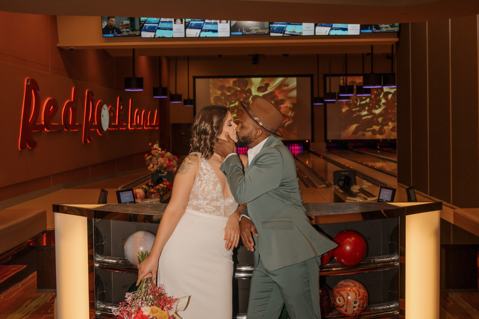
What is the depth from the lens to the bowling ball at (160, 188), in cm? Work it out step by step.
Edge pixels: (152, 188), (168, 190)
Real size across the line of sight ~ 18.8 cm
Apparent size = sqrt((168 - 152)**2 + (190 - 188)**2) = 16 px
Focal length ~ 380 px
Depth = focal length * real size / apparent size = 380 * 18.8 / 16 = 446.5 cm
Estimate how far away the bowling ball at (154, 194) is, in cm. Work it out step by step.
Edge pixels: (146, 196), (160, 196)
Real size across the line of sight ~ 16.7 cm
Apparent size = 160 - 146 = 14 px
Depth = focal length * real size / apparent size = 380 * 16.7 / 14 = 453.3 cm
